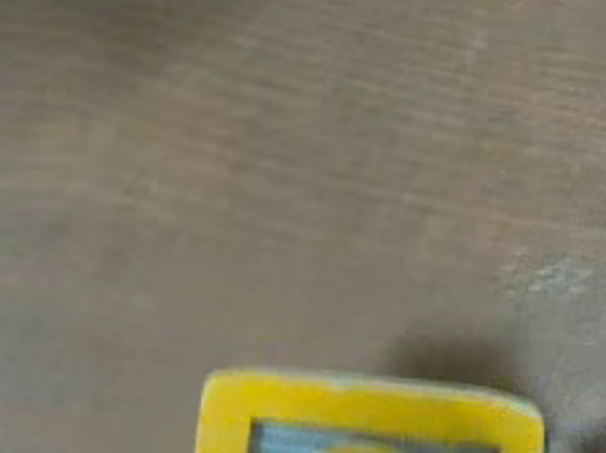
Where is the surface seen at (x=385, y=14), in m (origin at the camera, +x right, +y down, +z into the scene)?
(0.021, -0.053, 0.209)

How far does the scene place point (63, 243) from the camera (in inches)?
8.27

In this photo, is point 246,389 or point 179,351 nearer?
point 246,389

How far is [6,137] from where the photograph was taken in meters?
0.21

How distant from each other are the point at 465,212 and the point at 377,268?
0.03 meters

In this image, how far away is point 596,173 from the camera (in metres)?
0.20

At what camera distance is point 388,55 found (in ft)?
0.68

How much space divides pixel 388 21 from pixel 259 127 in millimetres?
42

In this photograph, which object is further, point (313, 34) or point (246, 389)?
point (313, 34)

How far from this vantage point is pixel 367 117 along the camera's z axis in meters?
0.21

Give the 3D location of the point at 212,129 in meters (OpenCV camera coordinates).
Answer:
(-0.022, -0.024, 0.210)

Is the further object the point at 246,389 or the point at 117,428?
the point at 117,428

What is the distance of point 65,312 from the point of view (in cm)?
20.9

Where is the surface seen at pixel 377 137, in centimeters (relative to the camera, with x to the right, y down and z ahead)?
(1.9, -2.2, 20.8)

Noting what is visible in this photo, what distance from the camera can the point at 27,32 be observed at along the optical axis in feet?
0.70

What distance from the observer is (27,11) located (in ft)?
0.70

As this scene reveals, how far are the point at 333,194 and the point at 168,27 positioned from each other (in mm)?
60

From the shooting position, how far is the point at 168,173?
0.21 meters

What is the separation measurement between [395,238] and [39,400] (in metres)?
0.10

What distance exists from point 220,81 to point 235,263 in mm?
46

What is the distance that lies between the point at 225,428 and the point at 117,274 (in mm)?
140
